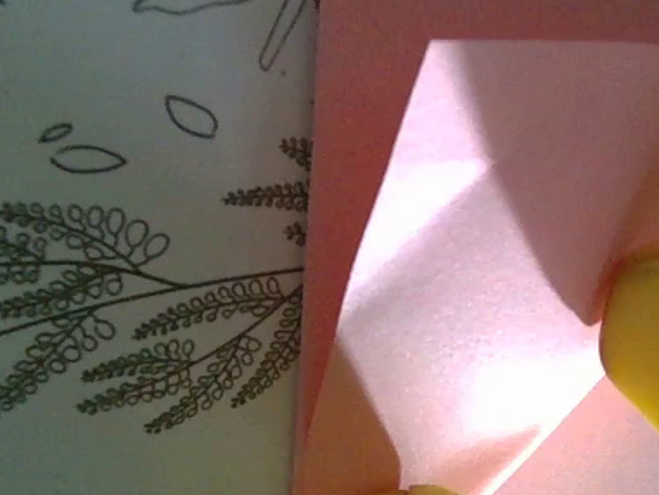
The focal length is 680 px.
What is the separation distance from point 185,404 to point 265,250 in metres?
0.019

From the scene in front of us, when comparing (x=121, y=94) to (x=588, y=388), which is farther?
(x=588, y=388)

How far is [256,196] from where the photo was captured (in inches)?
2.85

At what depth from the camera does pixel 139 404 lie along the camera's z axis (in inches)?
2.86

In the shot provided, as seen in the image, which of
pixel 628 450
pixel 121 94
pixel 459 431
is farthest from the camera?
pixel 628 450

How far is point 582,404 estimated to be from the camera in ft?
0.337

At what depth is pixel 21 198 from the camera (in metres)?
0.063

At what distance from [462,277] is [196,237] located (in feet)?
0.105

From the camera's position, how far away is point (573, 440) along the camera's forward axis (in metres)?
0.104

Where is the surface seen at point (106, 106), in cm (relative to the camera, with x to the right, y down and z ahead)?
(-2.0, -1.3, 6.4)

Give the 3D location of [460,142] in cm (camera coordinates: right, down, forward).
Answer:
(1.5, -1.2, 7.7)

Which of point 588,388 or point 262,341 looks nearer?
point 262,341

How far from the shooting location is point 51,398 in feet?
0.226

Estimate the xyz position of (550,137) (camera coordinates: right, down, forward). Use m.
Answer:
(0.026, -0.013, 0.079)

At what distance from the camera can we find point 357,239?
0.252 feet

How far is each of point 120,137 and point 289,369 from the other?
0.032 meters

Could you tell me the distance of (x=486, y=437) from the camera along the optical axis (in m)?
0.093

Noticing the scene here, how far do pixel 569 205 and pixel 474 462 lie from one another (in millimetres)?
39

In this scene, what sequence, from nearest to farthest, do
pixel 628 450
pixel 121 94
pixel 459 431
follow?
pixel 121 94 → pixel 459 431 → pixel 628 450

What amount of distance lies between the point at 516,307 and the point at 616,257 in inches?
0.60

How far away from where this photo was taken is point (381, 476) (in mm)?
87

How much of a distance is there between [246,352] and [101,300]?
0.017m

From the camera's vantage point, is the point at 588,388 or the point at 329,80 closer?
the point at 329,80
